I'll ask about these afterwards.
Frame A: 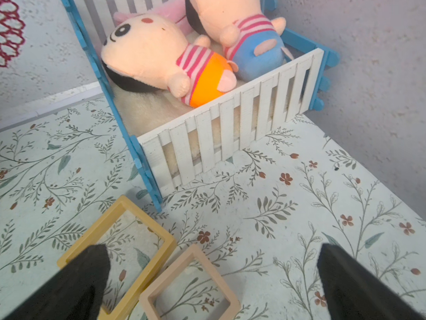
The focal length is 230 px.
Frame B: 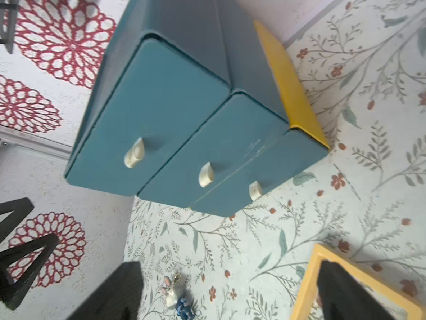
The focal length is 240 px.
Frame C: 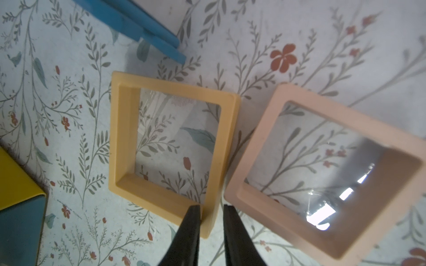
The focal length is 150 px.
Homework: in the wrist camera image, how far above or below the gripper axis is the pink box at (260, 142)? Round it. Up: 0.05 metres
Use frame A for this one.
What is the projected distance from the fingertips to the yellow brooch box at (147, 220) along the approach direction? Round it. Approximately 0.13 metres
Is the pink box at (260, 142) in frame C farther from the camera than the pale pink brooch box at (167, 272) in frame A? No
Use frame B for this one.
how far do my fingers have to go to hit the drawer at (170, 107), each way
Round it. Left: 0.05 metres, up: 0.02 metres, forward: 0.12 metres
